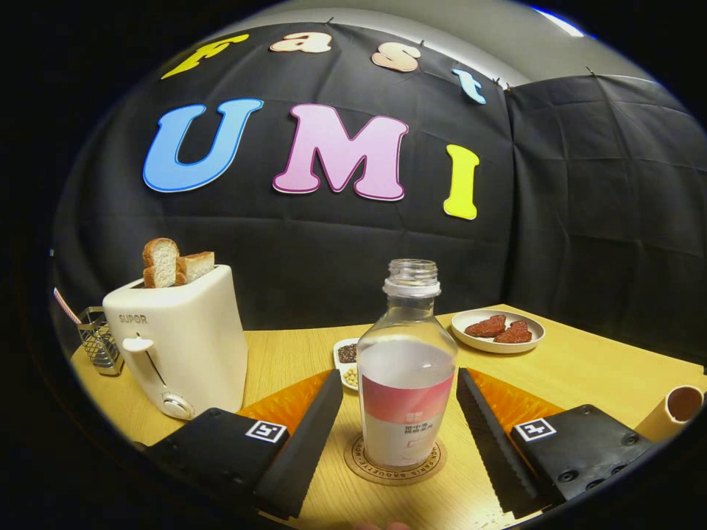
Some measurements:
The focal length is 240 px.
Is point (x=512, y=405) more remote from the camera than point (x=256, y=201)? Answer: no
From the camera's point of view, is point (x=459, y=179) more than 140 cm away? Answer: no
distance camera point (x=512, y=383)
Reply in plain English. Answer: Depth: 24.1 cm.
How far from the camera would you say point (x=392, y=228) is? Reply in plain English. Answer: Its depth is about 62.2 cm.
camera-to-point (x=494, y=166) minus camera-to-point (x=442, y=129)? Reply in plain English. Answer: 12.2 cm.
